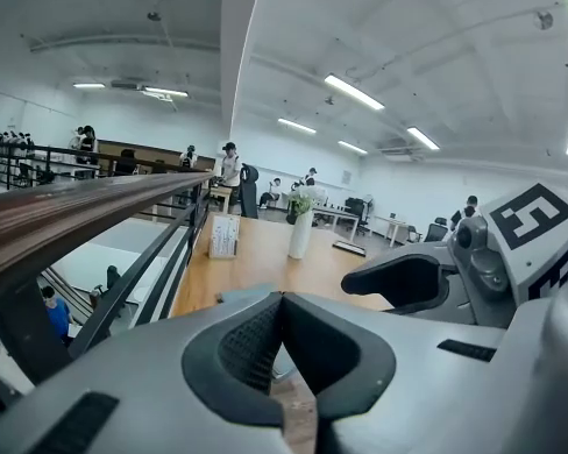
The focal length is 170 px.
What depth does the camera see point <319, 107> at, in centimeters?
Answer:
The depth is 427.4 centimeters.
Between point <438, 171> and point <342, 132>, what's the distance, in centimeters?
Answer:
They're about 353.8 centimeters apart.
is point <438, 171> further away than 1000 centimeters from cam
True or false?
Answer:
False.
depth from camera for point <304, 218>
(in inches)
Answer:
It's roughly 27.3 inches from the lens.
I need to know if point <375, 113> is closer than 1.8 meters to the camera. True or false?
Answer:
False.
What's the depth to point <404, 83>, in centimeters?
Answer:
Looks like 243.1 centimeters.
